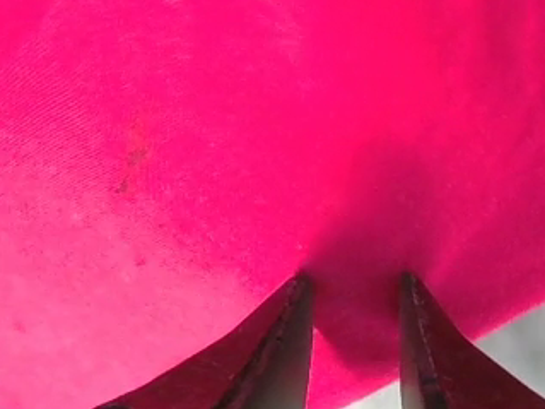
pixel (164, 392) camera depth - 0.087 m.
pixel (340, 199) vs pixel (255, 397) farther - Pixel (340, 199).
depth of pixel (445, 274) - 0.140 m.
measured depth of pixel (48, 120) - 0.145 m.
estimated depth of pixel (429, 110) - 0.122 m.
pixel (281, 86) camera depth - 0.128 m.
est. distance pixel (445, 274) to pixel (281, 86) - 0.053 m.
